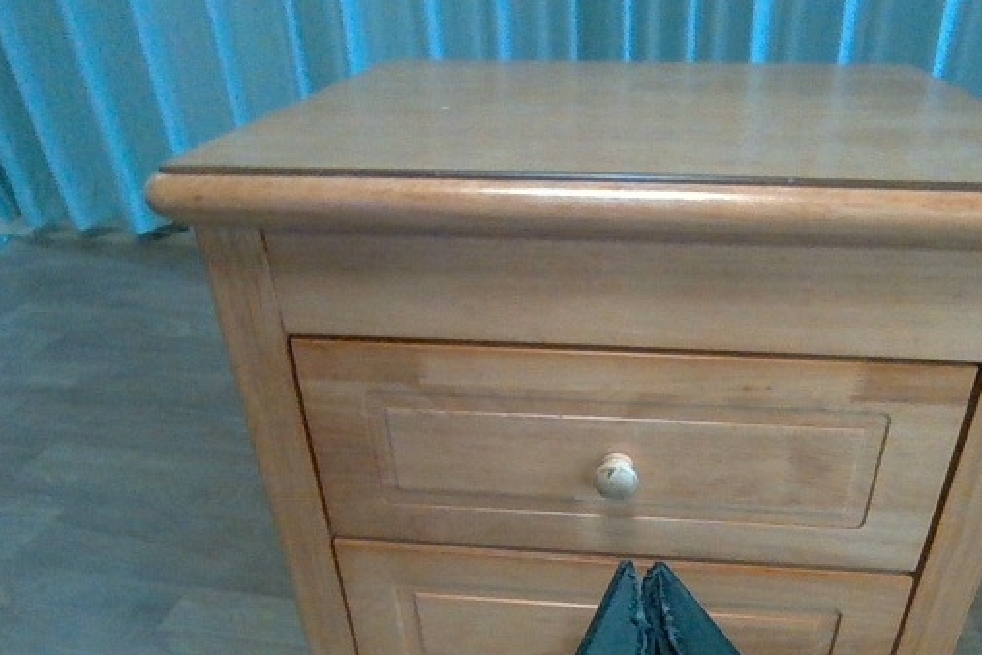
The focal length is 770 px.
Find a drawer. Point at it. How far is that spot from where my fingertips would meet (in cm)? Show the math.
Where the fingertips would meet: pixel (620, 580), depth ≈ 10.0 cm
Drawer: pixel (767, 460), depth ≈ 43.8 cm
Forward = object depth − fingertip depth = 43.8 − 10.0 = 33.8 cm
Right of the fingertips ≈ 11.0 cm
Down from the fingertips ≈ 0.8 cm
Total distance = √(forward² + right² + down²) = √(33.8² + 11.0² + 0.8²) = 35.6 cm
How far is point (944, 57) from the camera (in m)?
1.376
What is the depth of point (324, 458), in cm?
47.0
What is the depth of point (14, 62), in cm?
161.3
